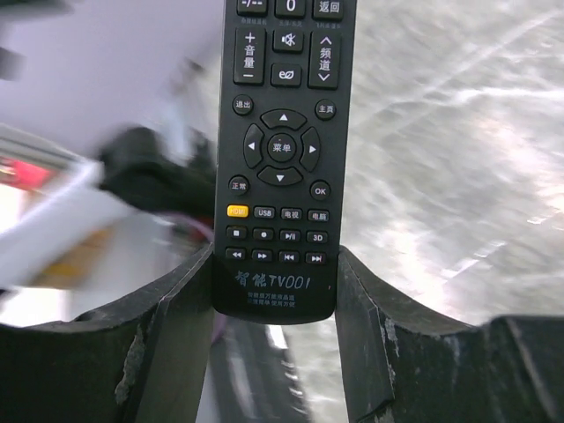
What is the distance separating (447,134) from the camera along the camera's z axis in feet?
0.936

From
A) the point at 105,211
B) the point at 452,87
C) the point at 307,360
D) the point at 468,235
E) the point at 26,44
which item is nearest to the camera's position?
the point at 468,235

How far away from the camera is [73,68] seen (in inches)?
22.65

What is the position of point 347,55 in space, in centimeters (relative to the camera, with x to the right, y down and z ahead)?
(2.0, -5.3, 11.9)

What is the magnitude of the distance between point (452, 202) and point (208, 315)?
22.0 cm

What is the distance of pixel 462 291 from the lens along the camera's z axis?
24.9cm

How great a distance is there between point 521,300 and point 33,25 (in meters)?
0.688

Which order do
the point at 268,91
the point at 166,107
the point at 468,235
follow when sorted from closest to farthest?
the point at 268,91, the point at 468,235, the point at 166,107

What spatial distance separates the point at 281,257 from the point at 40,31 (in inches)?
24.20

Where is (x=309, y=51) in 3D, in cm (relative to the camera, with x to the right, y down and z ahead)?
(0.7, -5.4, 11.8)

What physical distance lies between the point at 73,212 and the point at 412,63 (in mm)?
392

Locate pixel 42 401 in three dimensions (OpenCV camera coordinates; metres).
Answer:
(-0.032, 0.025, 0.045)

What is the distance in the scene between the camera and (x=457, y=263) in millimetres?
255

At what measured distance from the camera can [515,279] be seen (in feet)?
0.750

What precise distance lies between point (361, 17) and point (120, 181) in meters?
0.320

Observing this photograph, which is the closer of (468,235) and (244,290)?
(244,290)

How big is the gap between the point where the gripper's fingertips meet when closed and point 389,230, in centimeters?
17.5

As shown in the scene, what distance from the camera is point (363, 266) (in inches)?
4.50

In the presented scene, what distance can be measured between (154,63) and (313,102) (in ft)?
1.950

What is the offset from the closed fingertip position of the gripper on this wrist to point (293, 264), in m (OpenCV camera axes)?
(0.007, 0.002, -0.024)

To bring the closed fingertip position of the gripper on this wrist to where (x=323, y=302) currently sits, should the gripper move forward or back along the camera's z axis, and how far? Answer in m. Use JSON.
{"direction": "back", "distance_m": 0.022}

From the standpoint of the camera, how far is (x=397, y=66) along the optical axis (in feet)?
1.099

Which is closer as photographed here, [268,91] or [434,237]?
[268,91]

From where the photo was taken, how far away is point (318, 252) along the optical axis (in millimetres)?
124

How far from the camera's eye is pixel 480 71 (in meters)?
0.279

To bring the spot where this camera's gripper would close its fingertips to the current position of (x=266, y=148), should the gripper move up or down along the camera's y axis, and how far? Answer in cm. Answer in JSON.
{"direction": "up", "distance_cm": 4.0}

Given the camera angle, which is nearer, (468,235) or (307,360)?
(468,235)
